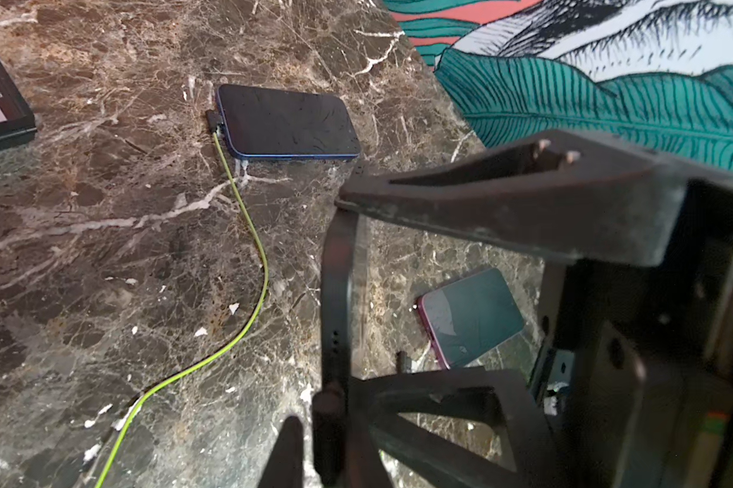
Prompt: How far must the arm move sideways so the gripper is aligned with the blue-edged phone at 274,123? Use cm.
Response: Left by 4.3 cm

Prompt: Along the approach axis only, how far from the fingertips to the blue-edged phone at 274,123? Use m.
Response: Around 0.298 m

